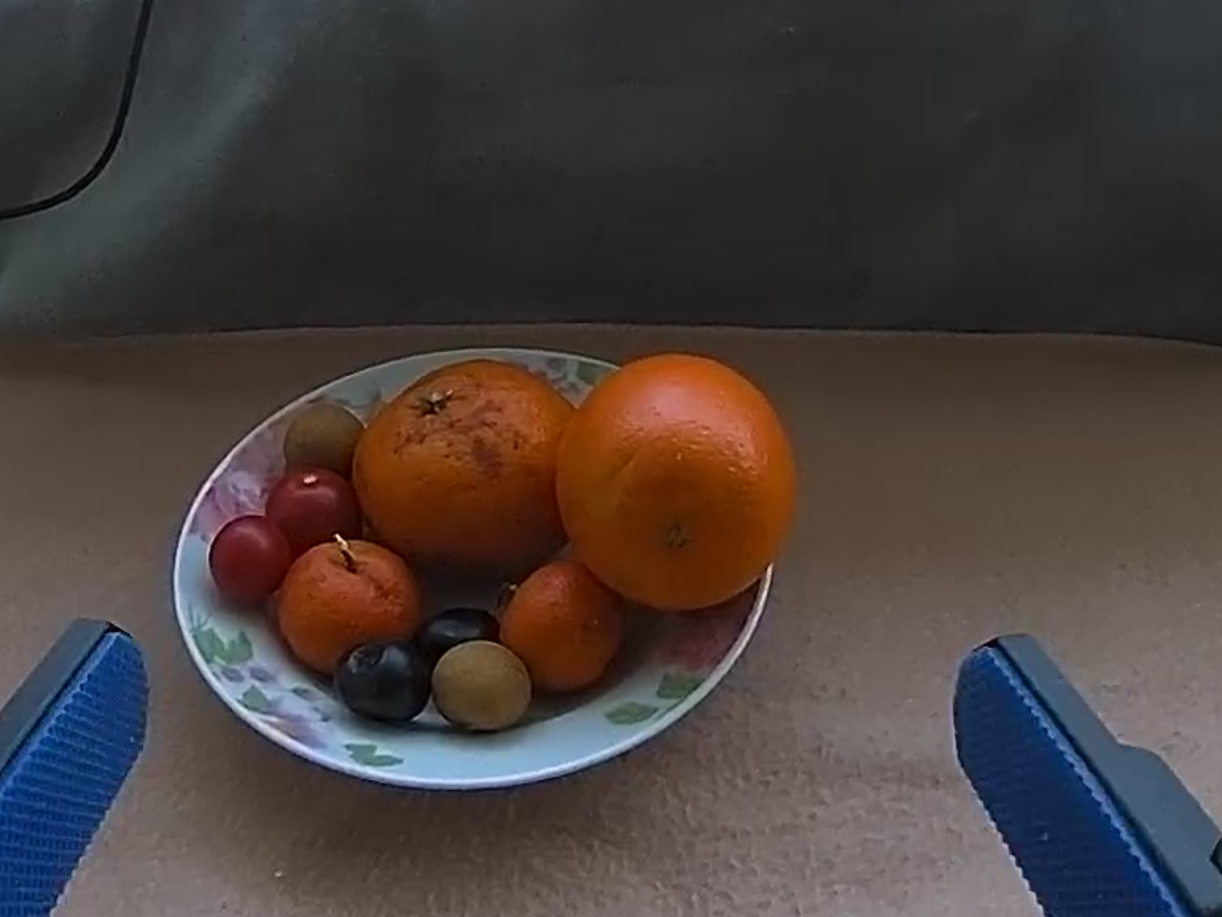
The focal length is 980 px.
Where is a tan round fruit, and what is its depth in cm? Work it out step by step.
Pixel: (479, 685)
Opposite edges: (433, 686), (530, 686)
Span in pixels = 530 - 433 = 97 px
Real span ≈ 2.5 cm
Distance from the camera = focal length × real span / span in pixels = 980 × 2.5 / 97 = 25.3 cm
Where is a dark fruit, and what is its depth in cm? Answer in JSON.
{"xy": [382, 685], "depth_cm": 23.8}
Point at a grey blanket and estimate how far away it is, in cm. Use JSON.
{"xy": [498, 96], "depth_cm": 33.3}
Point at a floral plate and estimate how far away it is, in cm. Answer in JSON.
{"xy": [675, 656], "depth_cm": 25.2}
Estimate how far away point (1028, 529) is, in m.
0.300
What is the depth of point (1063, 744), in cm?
8.2
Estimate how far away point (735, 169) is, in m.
0.345
